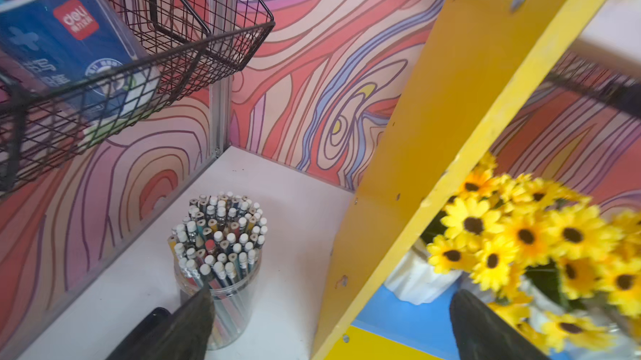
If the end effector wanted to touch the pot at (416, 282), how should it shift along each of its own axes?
right 90 millimeters, down 126 millimeters, forward 110 millimeters
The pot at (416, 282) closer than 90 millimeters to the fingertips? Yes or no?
no
